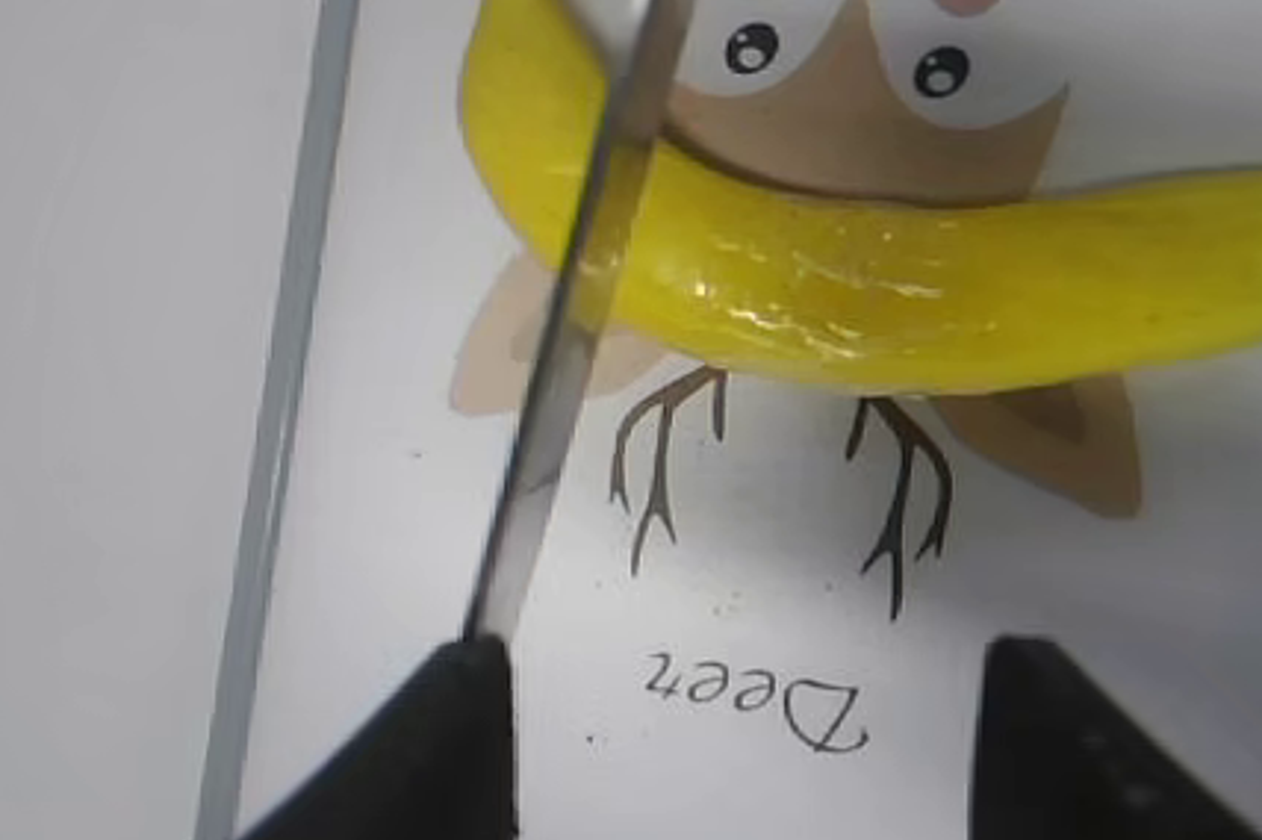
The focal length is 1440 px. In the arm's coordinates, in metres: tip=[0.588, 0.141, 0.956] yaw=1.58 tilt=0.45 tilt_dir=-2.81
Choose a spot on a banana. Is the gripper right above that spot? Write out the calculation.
Banana: pixel (853, 296)
Where the gripper would land: (855, 575)
Offset right in the image ≈ 0.001 m
Offset up in the image ≈ 0.053 m
Image right, in the arm's axes = (cos(yaw), sin(yaw)) = (cos(1.58), sin(1.58)) = (-0.009, 1.000)
Image up, in the arm's axes = (-sin(yaw), cos(yaw)) = (-1.000, -0.009)
Move = offset right × image right + offset up × image up = 0.001 × (-0.009, 1.000) + 0.053 × (-1.000, -0.009) = (-0.053, 0.001) m
New position = tip + move = (0.588, 0.141) + (-0.053, 0.001) = (0.535, 0.142) m
Length of the move = √((-0.053)² + 0.001²) = 0.053 m
Lined up (within 0.02 m)? 0.053 ≥ 0.02, so no
